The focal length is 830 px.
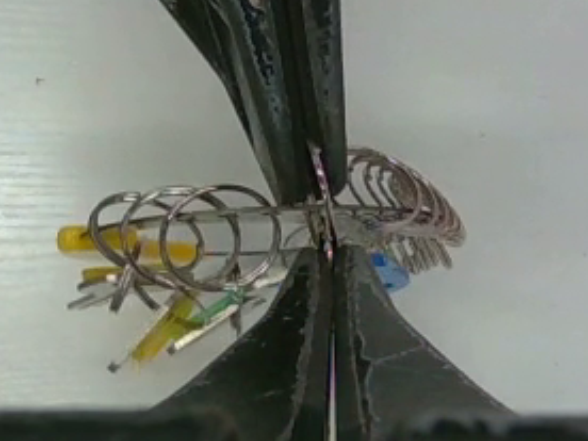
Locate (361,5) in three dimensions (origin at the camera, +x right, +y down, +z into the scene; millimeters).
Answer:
(26, -82, 310)

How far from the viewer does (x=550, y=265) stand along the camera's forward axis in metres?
0.300

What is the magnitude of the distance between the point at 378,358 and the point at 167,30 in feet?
0.727

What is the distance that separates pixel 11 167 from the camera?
0.271 meters

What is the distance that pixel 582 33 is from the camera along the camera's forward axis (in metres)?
0.327

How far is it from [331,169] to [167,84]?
15.3 cm

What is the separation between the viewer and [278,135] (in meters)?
0.142

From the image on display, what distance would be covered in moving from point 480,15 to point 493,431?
1.004ft

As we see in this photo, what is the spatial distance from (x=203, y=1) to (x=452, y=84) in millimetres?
172

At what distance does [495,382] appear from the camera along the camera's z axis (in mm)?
286

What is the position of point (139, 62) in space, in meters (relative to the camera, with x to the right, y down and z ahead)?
(-0.053, -0.055, 0.287)

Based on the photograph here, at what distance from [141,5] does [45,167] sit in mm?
67

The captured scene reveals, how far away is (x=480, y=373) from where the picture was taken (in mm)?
286

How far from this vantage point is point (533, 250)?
0.986 feet

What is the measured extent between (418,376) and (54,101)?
21.9 cm

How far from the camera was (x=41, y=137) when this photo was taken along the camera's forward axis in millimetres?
275

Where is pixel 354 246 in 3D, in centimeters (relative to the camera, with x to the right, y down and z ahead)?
(1.0, 0.4, 14.2)

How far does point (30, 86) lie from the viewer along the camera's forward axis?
278mm
